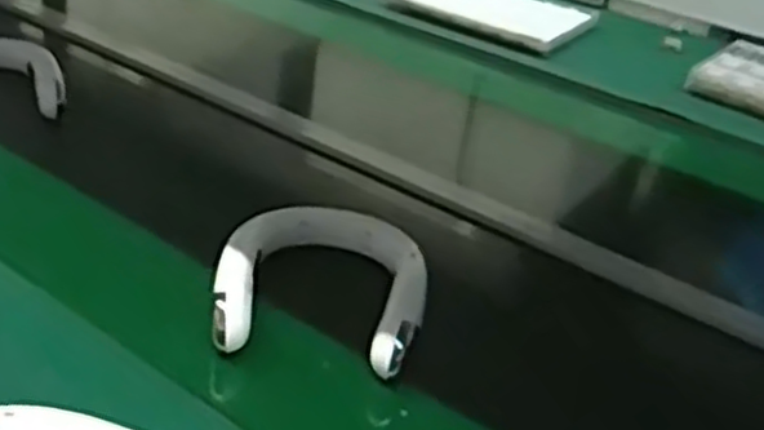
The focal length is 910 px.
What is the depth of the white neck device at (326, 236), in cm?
87.5
